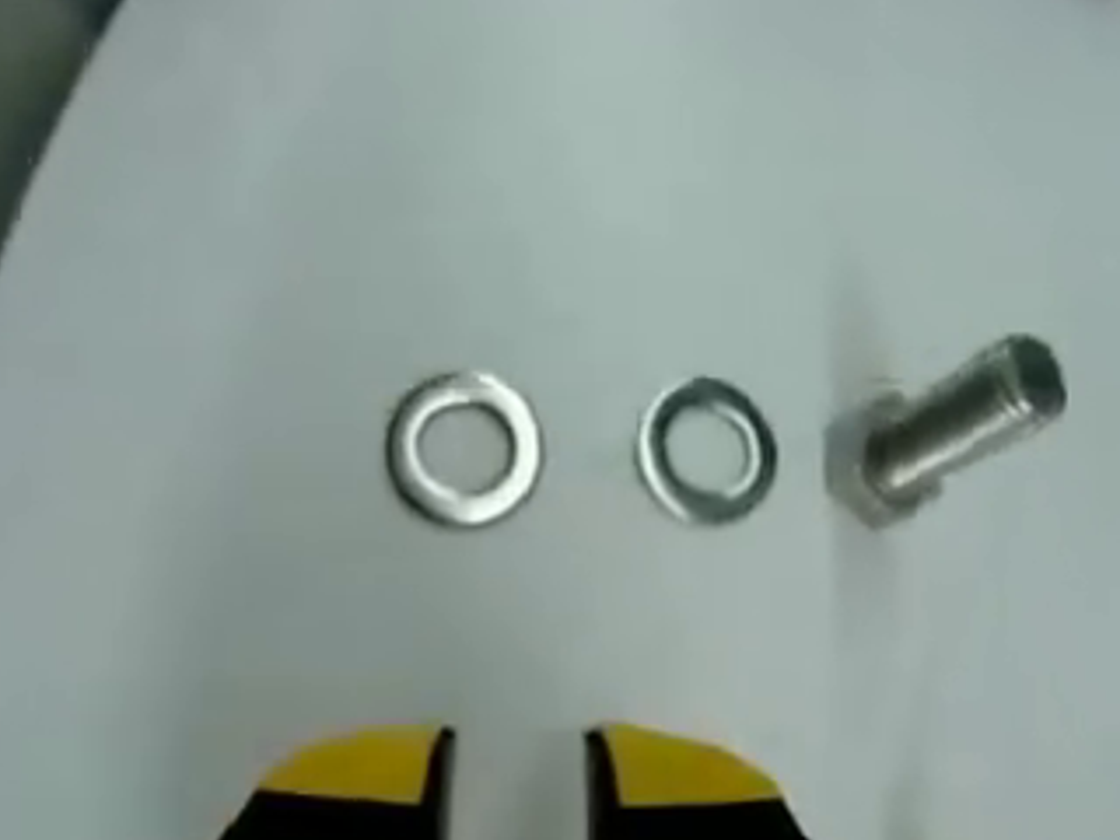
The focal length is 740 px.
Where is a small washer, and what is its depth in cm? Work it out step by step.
Location: (481, 390)
Opposite edges: (465, 372), (465, 526)
Apparent span = 526 - 372 = 154 px
Physical span ≈ 3.6 cm
Depth = focal length × physical span / apparent span = 740 × 3.6 / 154 = 17.3 cm
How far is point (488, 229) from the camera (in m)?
0.188
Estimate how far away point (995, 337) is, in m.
0.187
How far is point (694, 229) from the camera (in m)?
0.191
